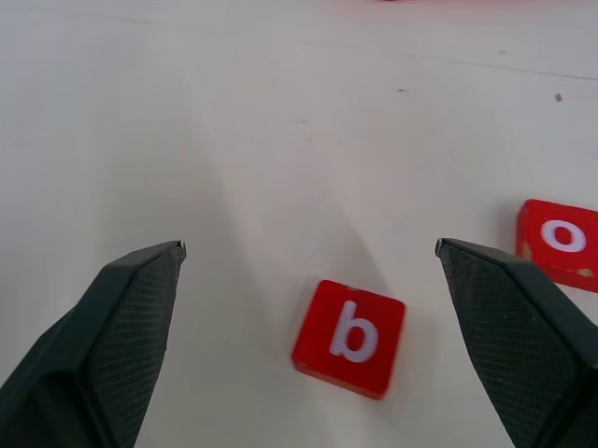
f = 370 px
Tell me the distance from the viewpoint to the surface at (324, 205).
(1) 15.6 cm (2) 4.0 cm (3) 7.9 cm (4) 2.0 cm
1
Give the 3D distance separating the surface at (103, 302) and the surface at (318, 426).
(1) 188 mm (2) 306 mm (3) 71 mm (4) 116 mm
3
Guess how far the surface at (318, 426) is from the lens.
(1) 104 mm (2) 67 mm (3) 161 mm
1
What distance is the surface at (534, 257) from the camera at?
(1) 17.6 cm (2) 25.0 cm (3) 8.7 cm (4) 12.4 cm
4
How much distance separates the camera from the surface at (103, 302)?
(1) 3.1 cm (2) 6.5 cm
2
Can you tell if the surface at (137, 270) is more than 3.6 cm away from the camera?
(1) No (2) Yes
2
